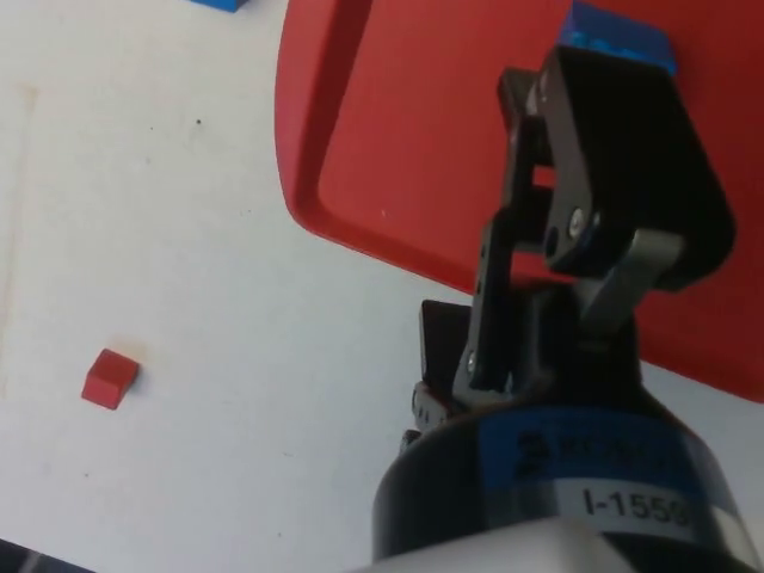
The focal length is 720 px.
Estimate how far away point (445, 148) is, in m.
0.418
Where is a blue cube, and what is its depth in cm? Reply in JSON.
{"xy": [621, 41], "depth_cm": 33.0}
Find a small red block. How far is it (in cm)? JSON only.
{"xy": [111, 377], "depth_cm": 55.1}
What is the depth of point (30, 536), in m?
0.754
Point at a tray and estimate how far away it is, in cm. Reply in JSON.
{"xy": [406, 119], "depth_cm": 41.1}
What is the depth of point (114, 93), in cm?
43.5
